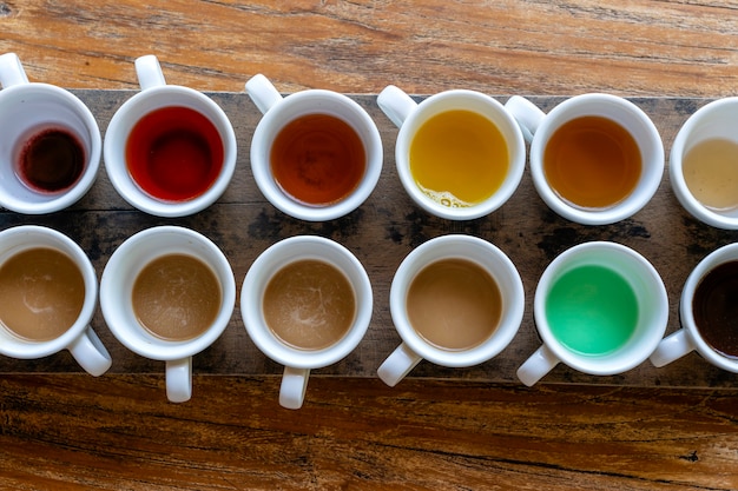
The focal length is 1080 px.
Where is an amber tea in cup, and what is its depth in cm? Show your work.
Position in the image: (592, 161)
Endpoints: (544, 151), (640, 172)
Apparent span = √((640 − 544)² + (172 − 151)²) = 98 px
Real span ≈ 5.0 cm
Depth = focal length × real span ÷ apparent span = 1080 × 5.0 ÷ 98 = 55.1 cm
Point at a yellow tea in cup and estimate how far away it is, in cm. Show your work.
Position in the image: (459, 158)
Endpoints: (410, 143), (506, 174)
Apparent span = √((506 − 410)² + (174 − 143)²) = 101 px
Real span ≈ 5.0 cm
Depth = focal length × real span ÷ apparent span = 1080 × 5.0 ÷ 101 = 53.5 cm
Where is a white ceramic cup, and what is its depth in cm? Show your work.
Position in the image: (126, 313)
Endpoints: (155, 229), (176, 400)
Apparent span = √((176 − 155)² + (400 − 229)²) = 172 px
Real span ≈ 8.2 cm
Depth = focal length × real span ÷ apparent span = 1080 × 8.2 ÷ 172 = 51.5 cm
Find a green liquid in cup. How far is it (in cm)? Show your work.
Position in the image: (592, 310)
Endpoints: (552, 287), (632, 333)
Apparent span = √((632 − 552)² + (333 − 287)²) = 92 px
Real span ≈ 4.6 cm
Depth = focal length × real span ÷ apparent span = 1080 × 4.6 ÷ 92 = 54.0 cm
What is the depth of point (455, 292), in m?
0.535
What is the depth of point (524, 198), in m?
0.534
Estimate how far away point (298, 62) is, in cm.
58.9
